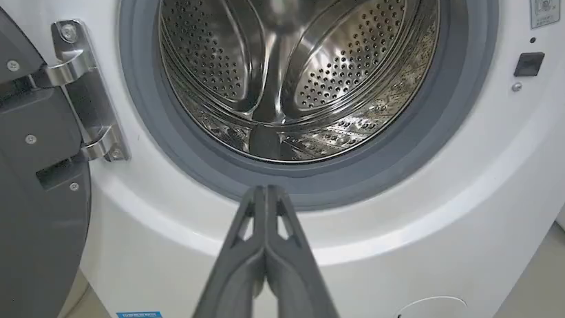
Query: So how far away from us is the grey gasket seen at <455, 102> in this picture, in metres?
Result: 0.339 m.
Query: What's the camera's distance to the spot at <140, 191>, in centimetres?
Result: 38.5 cm.
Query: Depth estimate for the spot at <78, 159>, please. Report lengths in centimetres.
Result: 30.4 cm.
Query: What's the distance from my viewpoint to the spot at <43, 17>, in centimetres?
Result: 27.5 cm.
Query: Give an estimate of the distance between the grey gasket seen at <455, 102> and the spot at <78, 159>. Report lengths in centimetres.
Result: 36.5 cm.
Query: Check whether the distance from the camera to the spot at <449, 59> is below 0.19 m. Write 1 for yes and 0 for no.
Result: 0
